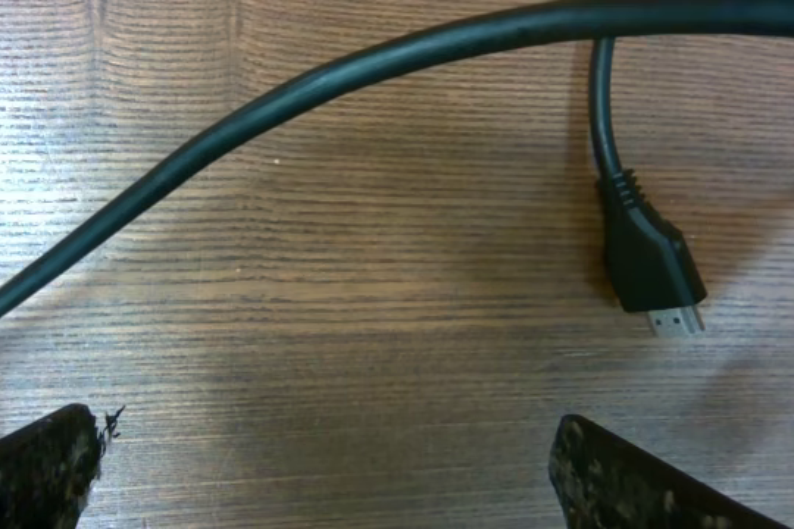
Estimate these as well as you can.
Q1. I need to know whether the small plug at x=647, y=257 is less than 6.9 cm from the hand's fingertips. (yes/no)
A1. no

